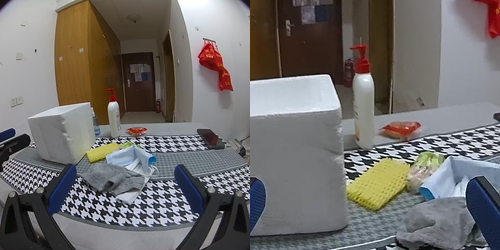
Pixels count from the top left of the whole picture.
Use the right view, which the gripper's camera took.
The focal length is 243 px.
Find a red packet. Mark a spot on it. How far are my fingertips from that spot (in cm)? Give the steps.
Where the fingertips would meet: pixel (364, 170), depth ≈ 13.1 cm
Red packet: pixel (401, 129), depth ≈ 51.2 cm
Forward = object depth - fingertip depth = 51.2 - 13.1 = 38.1 cm
Right of the fingertips ≈ 7.7 cm
Down from the fingertips ≈ 1.2 cm
Straight-line distance = √(forward² + right² + down²) = √(38.1² + 7.7² + 1.2²) = 38.9 cm
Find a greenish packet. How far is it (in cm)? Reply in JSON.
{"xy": [426, 165], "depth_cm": 36.7}
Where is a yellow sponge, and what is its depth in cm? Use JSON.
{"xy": [377, 182], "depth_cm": 34.6}
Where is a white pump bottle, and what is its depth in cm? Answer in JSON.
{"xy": [363, 105], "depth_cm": 44.8}
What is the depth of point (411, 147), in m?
0.47
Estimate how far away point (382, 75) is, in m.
3.02
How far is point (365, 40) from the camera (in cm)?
310.3
